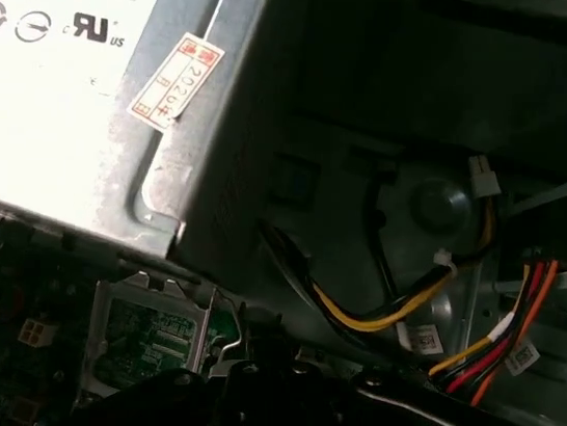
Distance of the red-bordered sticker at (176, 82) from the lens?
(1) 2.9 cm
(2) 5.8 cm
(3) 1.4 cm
2
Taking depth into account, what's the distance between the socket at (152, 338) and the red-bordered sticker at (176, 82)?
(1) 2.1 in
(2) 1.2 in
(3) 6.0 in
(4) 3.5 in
3
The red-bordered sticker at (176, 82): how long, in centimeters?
1.5 cm.
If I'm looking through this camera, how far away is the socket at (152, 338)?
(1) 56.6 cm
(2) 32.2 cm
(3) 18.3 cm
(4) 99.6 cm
3
